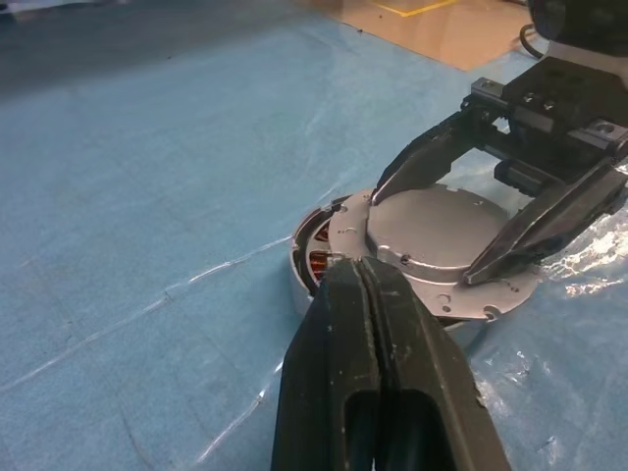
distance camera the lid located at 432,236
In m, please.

Estimated at 0.161 meters.

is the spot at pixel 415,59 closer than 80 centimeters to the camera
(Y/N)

Y

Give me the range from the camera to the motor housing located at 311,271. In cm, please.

Depth: 17.3 centimeters.

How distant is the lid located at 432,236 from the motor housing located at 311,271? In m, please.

Best guess: 0.053 meters.

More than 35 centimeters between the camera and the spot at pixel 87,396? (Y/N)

N

